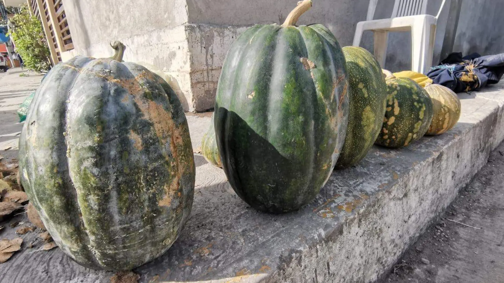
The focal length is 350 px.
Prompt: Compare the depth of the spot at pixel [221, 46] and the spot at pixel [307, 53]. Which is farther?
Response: the spot at pixel [221, 46]

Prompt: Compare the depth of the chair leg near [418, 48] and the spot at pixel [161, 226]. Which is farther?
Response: the chair leg near [418, 48]

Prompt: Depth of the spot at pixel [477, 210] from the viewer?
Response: ~4.6 feet

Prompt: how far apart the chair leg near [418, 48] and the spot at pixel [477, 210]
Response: ~3.6 feet

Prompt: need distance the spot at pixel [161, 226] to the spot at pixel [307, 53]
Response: ~1.6 feet

